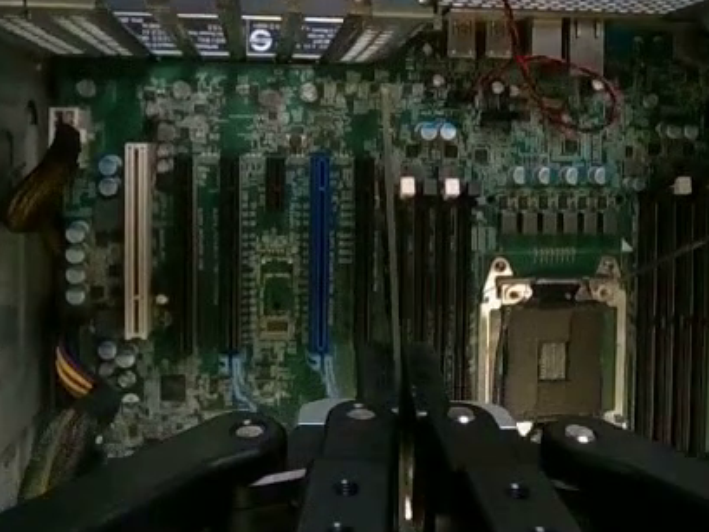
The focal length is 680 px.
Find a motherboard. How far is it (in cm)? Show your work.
Location: (271, 217)
Opposite edges: (61, 260), (636, 223)
Apparent span = √((636 - 61)² + (260 - 223)²) = 576 px
True span ≈ 27.6 cm
Depth = focal length × true span / apparent span = 680 × 27.6 / 576 = 32.6 cm
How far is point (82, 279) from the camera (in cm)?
30.1
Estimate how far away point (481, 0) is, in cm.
27.4
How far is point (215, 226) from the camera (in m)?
0.316
